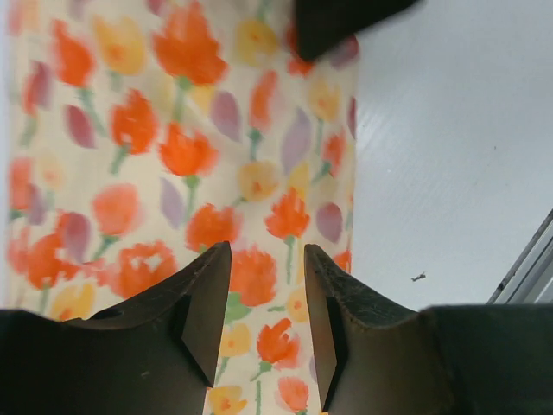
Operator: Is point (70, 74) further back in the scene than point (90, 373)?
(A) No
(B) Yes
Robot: B
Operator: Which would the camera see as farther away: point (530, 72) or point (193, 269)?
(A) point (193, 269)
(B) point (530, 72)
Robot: B
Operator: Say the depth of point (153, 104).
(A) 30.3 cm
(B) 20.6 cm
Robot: B
